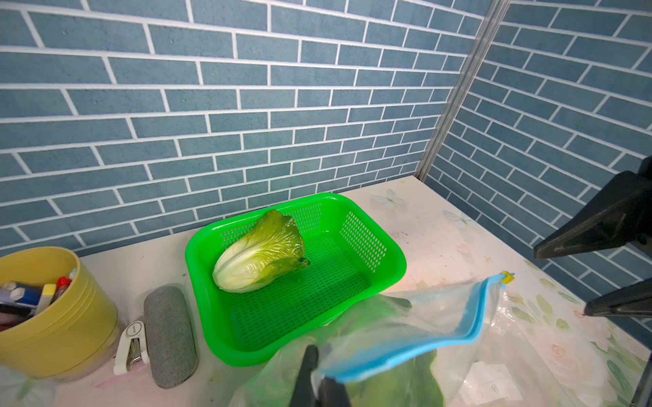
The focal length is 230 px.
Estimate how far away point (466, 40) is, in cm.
64.9
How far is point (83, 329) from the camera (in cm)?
29.2
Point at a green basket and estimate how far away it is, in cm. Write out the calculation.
Location: (250, 323)
Opposite edges: (200, 315), (366, 214)
Apparent size = √((366 - 200)² + (315 - 214)²) = 194 px
True size ≈ 35.5 cm
Distance from the camera = focal length · true size / apparent size = 230 · 35.5 / 194 = 42.1 cm
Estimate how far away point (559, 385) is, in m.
0.425
